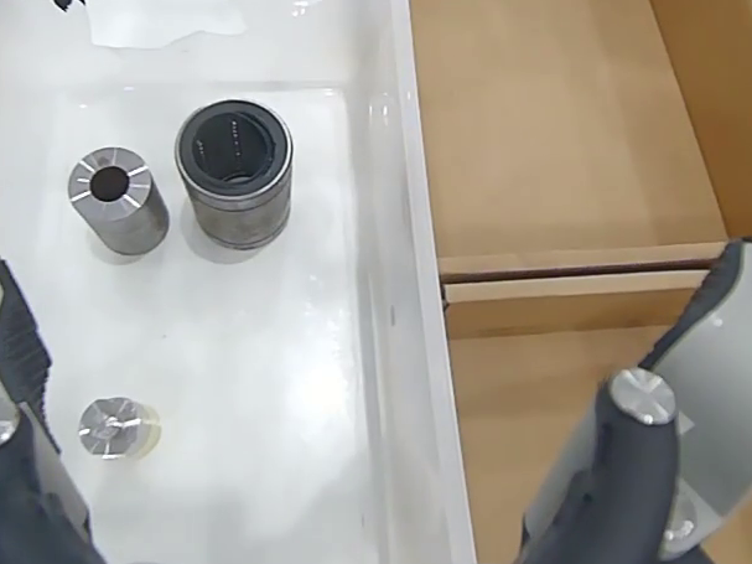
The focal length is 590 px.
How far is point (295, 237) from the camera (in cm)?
32.6
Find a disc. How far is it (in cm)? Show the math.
Position in the image: (117, 427)
Edges: (119, 397), (119, 459)
Apparent size = 459 - 397 = 62 px
True size ≈ 2.5 cm
Distance from the camera = focal length × true size / apparent size = 590 × 2.5 / 62 = 23.8 cm
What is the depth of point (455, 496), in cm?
19.5
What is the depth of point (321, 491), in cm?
28.4
